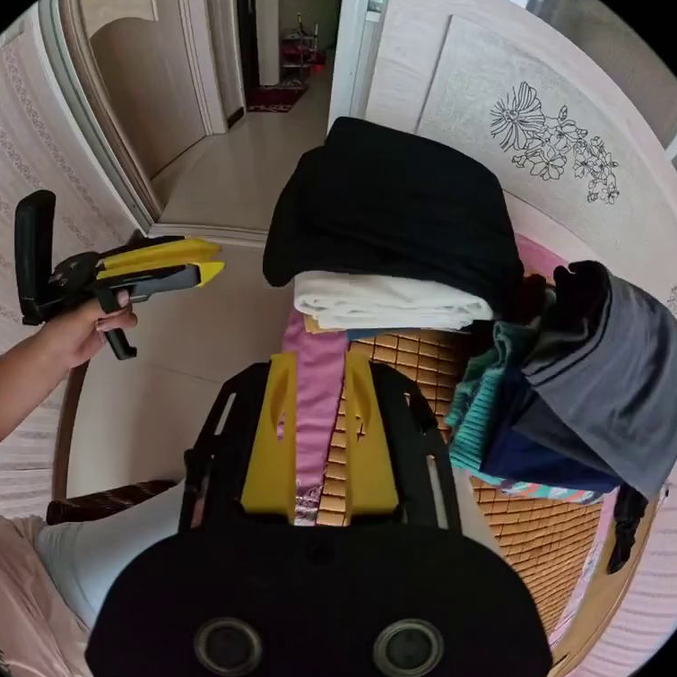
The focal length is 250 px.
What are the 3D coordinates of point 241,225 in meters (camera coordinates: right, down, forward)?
(-0.486, -0.586, 1.161)

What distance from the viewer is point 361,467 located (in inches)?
2.60

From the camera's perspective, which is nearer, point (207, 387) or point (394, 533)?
point (394, 533)

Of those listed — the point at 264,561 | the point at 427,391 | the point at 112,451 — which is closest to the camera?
the point at 264,561

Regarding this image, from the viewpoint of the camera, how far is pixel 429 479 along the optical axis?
0.063 m

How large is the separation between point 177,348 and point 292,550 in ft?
3.407

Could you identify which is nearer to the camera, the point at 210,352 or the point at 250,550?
the point at 250,550

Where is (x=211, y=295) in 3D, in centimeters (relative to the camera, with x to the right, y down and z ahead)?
(-53.7, -18.9, 97.5)

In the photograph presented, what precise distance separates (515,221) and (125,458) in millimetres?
1489

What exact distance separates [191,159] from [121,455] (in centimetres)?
189.7

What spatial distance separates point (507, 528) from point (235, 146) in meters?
2.385

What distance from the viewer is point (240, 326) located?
93.3 centimetres

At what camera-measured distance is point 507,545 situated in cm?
32.5

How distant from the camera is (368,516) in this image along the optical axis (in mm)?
55

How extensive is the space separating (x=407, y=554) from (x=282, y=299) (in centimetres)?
101.5

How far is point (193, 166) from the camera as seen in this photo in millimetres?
1340

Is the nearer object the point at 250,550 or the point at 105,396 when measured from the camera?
the point at 250,550

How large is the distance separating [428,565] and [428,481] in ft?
0.086

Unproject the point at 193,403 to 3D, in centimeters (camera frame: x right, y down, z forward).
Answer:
(-52.7, 22.9, 79.7)

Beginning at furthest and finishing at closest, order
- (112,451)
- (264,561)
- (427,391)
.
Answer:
(112,451)
(427,391)
(264,561)

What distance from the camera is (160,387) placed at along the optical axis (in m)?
0.799

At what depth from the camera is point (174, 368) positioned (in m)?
0.836

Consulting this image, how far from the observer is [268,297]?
1001 millimetres
